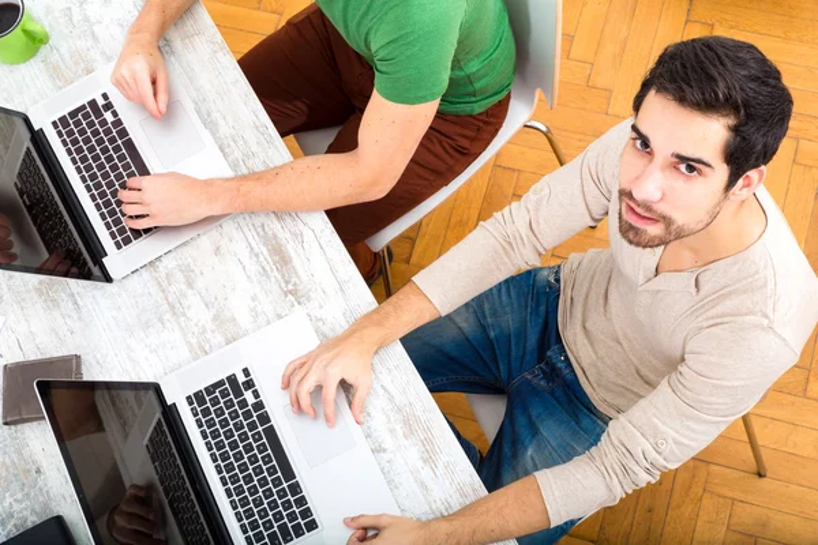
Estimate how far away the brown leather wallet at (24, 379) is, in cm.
120.3
